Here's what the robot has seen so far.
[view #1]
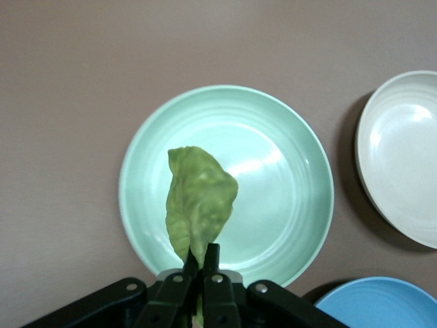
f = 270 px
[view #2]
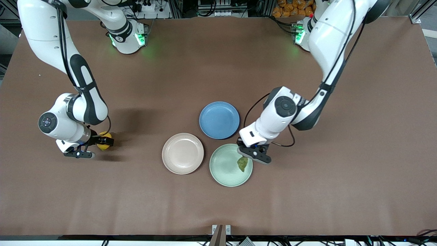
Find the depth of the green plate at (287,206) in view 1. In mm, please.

269

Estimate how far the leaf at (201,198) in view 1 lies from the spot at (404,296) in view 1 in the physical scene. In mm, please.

255

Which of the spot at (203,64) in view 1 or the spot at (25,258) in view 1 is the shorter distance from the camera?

spot at (25,258) in view 1

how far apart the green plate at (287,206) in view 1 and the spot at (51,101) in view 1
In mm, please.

255

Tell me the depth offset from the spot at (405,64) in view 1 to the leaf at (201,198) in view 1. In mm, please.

-185

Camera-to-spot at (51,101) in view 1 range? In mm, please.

255

